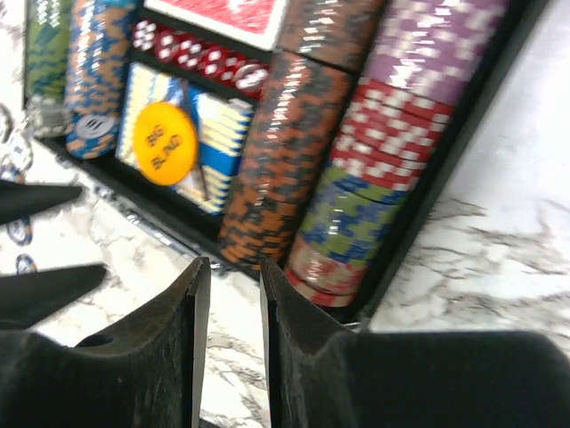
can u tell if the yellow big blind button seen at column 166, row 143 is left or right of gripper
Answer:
left
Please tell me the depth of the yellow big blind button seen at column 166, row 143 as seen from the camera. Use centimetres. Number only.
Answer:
22.7
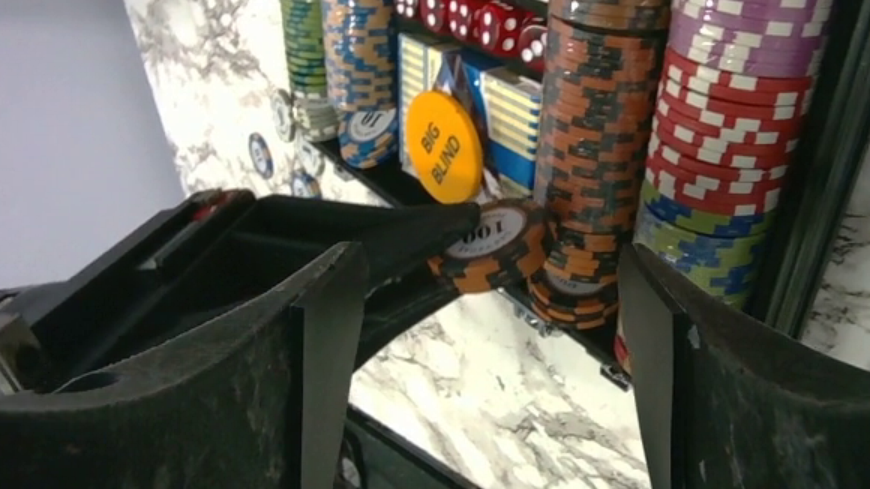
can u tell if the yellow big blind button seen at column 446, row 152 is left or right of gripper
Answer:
left
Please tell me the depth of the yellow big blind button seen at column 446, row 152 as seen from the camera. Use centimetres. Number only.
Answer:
26.8
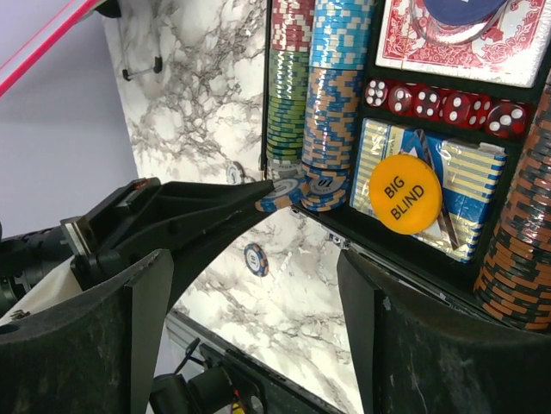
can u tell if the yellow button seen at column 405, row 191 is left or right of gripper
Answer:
right
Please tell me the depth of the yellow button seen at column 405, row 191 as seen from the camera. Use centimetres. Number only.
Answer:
22.1
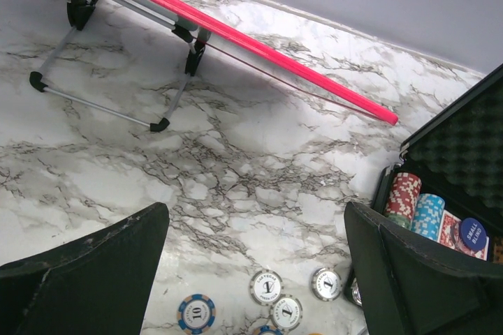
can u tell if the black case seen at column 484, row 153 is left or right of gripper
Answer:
right
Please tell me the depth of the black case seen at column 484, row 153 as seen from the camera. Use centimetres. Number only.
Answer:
39.7
